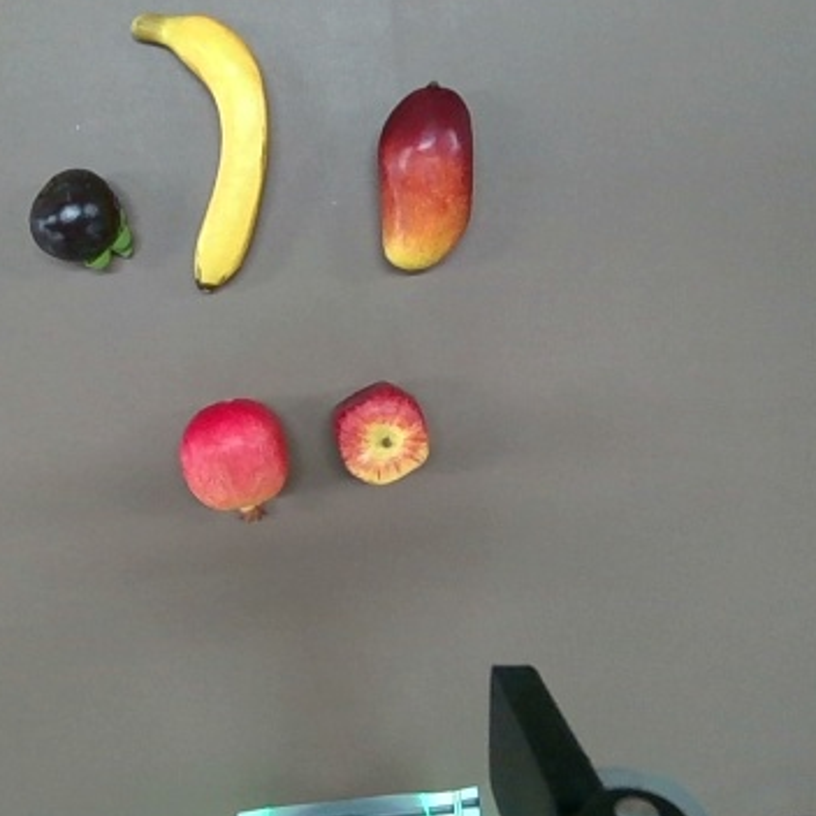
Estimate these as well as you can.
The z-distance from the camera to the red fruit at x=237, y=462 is 0.605 metres.
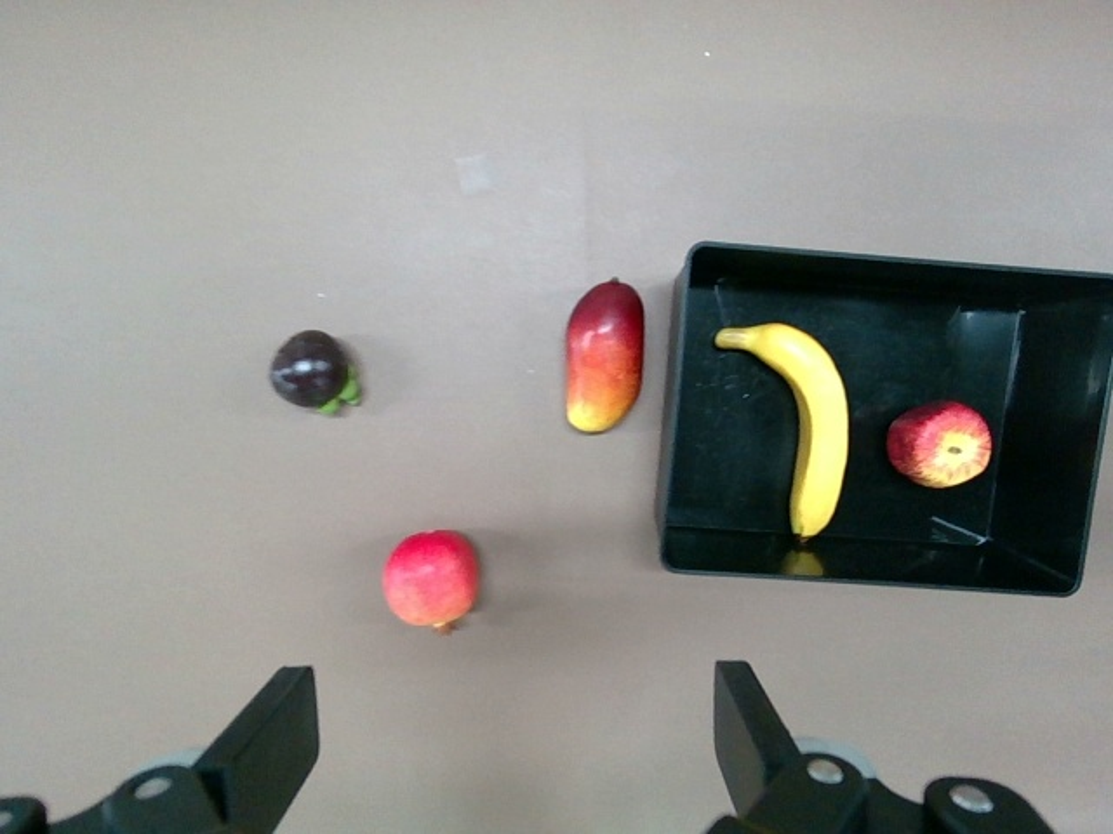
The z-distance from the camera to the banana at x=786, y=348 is 0.537 metres.
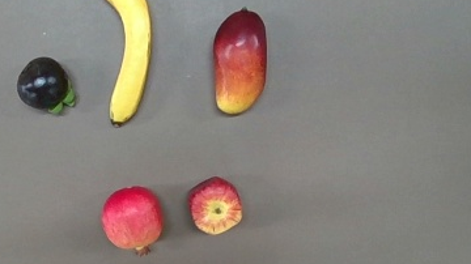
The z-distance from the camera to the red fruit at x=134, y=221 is 0.606 metres.
